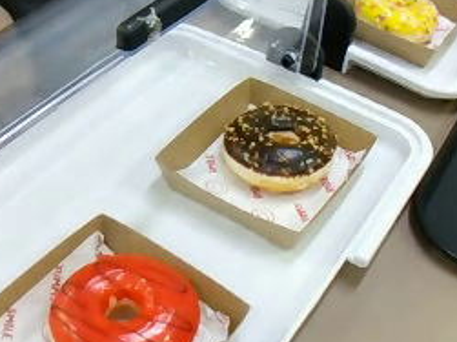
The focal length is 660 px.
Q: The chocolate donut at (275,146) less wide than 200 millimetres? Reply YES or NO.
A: YES.
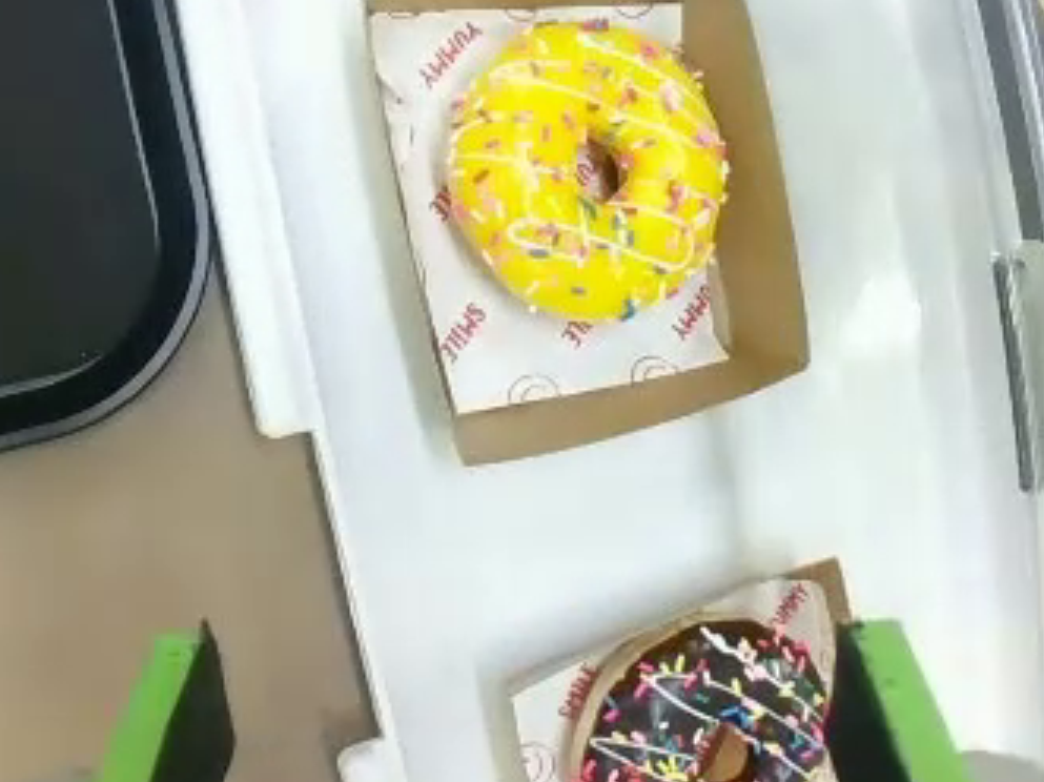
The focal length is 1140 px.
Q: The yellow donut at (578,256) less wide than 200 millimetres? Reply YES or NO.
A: YES.
